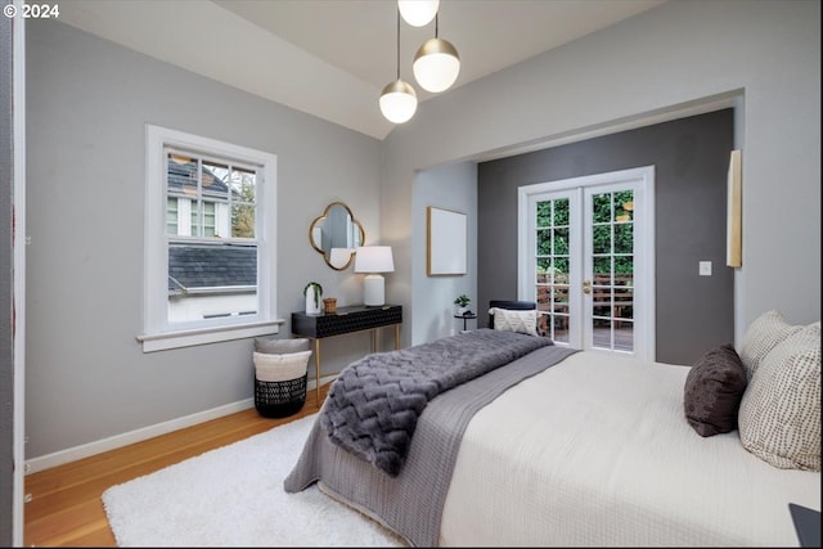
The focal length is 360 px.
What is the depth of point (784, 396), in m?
0.968
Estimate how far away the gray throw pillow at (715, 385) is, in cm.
115.7
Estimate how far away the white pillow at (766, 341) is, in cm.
134.7
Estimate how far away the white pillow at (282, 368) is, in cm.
251.2
